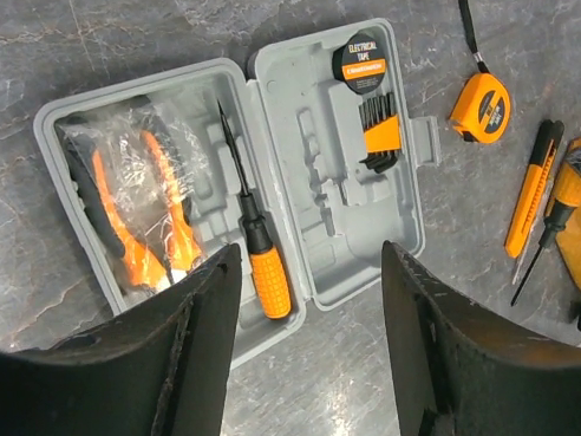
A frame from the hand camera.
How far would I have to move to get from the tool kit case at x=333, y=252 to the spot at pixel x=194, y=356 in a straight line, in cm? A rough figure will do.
29 centimeters

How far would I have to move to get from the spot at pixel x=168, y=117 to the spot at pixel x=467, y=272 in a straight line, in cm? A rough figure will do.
35 centimeters

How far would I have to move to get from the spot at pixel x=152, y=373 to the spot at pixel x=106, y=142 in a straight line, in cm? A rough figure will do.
21 centimeters

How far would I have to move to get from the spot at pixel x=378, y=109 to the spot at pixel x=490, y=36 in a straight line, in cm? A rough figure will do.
17 centimeters

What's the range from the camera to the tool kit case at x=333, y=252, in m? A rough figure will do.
0.38 meters

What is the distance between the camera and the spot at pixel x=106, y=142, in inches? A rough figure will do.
10 inches

